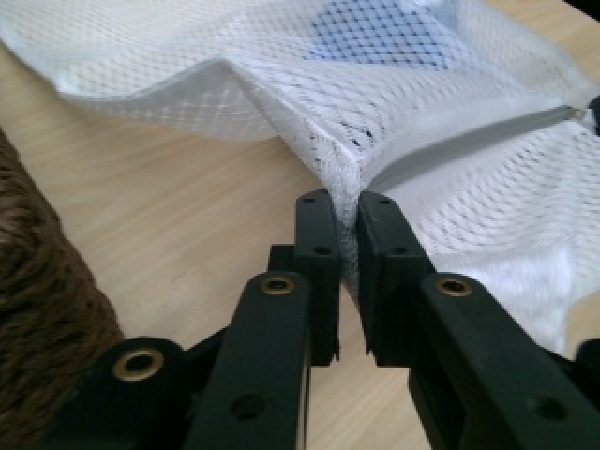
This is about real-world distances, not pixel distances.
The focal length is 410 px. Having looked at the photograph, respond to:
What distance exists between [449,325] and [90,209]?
0.653ft

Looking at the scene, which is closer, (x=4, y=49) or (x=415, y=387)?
(x=415, y=387)

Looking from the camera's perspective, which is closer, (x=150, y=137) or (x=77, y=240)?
(x=77, y=240)

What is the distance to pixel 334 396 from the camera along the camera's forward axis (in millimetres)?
177

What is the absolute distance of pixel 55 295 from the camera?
3.33 inches

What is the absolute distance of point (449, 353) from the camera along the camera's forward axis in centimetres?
6.1

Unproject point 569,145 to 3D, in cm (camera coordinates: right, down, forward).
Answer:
(14.5, -4.3, 21.2)

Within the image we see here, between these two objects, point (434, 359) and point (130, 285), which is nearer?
point (434, 359)

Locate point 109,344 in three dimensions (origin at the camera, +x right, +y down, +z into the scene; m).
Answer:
(-0.053, 0.033, 0.115)

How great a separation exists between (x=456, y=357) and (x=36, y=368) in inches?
3.95

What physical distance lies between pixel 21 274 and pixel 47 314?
19mm

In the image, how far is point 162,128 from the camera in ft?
0.808

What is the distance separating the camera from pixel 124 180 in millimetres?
224

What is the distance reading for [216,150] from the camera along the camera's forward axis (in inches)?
9.56

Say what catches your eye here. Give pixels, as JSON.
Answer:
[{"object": "mesh bag", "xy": [201, 57]}, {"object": "zipper", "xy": [471, 141]}]

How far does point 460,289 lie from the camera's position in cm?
7.4

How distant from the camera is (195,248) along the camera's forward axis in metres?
0.207
